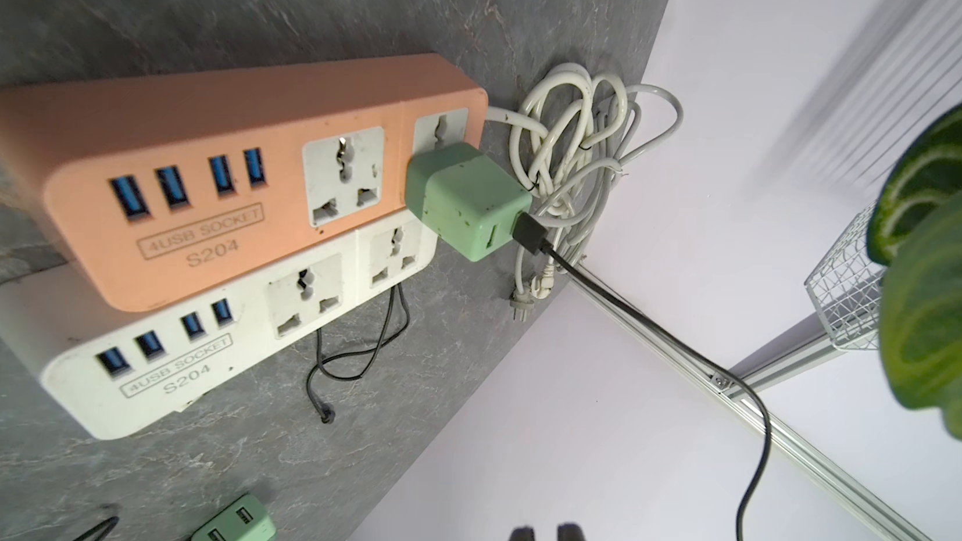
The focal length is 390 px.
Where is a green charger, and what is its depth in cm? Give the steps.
Position in the image: (464, 200)
Edges: (434, 231), (494, 161)
Size in pixels = sqrt((494 - 434)^2 + (231 - 161)^2) = 92 px
Actual size ≈ 4.3 cm
Distance = focal length * actual size / size in pixels = 390 * 4.3 / 92 = 18.2 cm
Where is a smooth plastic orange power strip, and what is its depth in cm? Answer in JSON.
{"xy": [214, 178], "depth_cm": 11.4}
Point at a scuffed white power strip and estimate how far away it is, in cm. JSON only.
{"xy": [153, 365], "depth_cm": 13.2}
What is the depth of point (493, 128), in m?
0.264
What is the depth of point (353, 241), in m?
0.175
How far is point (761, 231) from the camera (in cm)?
52.9
